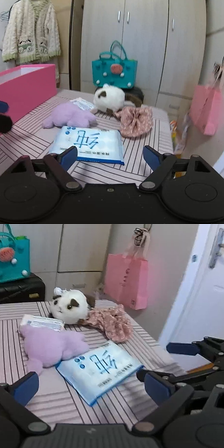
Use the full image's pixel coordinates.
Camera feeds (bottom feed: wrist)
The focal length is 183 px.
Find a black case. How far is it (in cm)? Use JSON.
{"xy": [10, 291], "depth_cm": 79.8}
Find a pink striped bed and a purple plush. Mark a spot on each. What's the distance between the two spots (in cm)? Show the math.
Pink striped bed: pixel (3, 337), depth ≈ 31.0 cm
Purple plush: pixel (52, 347), depth ≈ 26.9 cm
Gap in the image plane ≈ 10.5 cm
Depth gap = 31.0 − 26.9 = 4.1 cm
Distance = √(gap in the image plane² + depth gap²) = √(10.5² + 4.1²) = 11.3 cm
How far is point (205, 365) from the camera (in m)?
1.388
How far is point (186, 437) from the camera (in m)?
0.049
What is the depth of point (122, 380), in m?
0.270
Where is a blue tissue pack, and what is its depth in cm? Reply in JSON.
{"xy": [101, 369], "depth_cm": 27.3}
